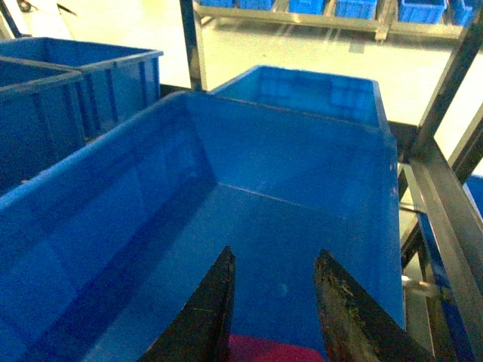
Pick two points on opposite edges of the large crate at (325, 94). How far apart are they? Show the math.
Physical span ≈ 33.6 cm
Endpoints: (238, 76), (382, 106)
Span in the image = √((382 - 238)² + (106 - 76)²) = 147 px
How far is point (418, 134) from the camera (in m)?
0.789
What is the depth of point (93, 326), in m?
0.335
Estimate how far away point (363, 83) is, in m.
0.795
